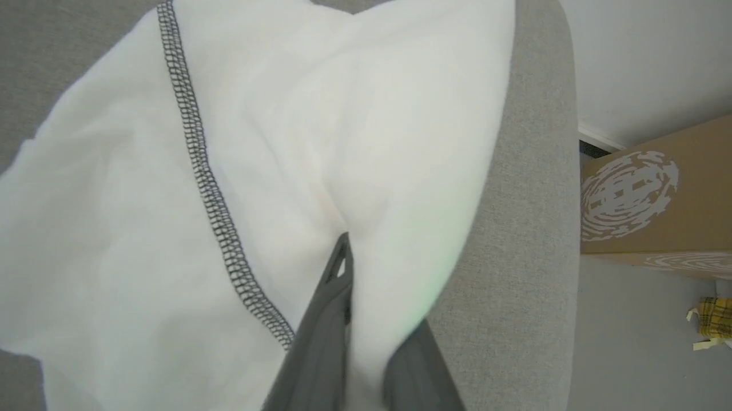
Query: How far away does the spot at pixel (x=216, y=195) sit from the point where this was shot? Report lengths in centimeters.
Result: Roughly 13.0 centimetres
Query: What distance separates the spot at pixel (x=588, y=60) from the camera? Report lengths in centimeters.
Result: Roughly 52.3 centimetres
Query: depth from camera for the spot at pixel (x=197, y=17)
Report lengths in centimeters.
Result: Roughly 14.1 centimetres
Query: Am I right that the spot at pixel (x=244, y=276) is closer to the camera than the spot at pixel (x=273, y=53), or not?
Result: Yes
Query: From where this photo was taken, how far away is the spot at pixel (x=227, y=155)? Report lengths in centimeters.
Result: Roughly 13.4 centimetres
